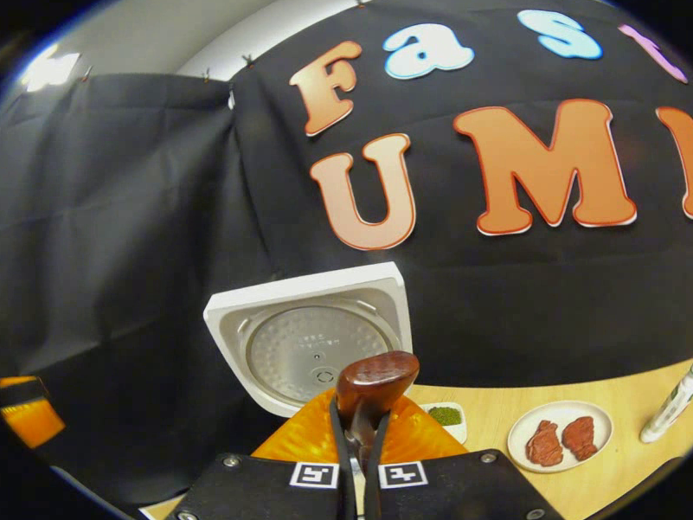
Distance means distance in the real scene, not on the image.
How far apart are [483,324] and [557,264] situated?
24.9 cm

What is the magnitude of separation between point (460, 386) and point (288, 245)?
74.1 centimetres

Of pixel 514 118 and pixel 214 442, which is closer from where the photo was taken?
pixel 514 118

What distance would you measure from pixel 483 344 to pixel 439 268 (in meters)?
0.255

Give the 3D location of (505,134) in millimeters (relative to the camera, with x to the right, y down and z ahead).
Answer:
(347, -317, 478)

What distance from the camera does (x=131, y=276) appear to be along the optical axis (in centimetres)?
59.6

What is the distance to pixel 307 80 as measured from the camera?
73.1 centimetres

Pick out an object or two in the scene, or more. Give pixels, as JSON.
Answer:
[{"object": "white tube", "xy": [676, 399]}]

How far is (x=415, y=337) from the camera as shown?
2.396 feet

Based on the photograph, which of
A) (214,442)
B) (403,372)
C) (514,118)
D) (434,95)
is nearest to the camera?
(403,372)

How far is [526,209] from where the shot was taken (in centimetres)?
49.9

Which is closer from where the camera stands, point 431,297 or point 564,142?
point 564,142

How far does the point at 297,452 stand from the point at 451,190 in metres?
0.634

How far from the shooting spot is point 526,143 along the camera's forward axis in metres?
0.456

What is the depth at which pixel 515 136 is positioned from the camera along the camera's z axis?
18.36 inches

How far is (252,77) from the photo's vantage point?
85.5 cm

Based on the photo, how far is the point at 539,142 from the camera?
0.437 meters

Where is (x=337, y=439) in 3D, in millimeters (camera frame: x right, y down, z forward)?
(-4, 79, 87)
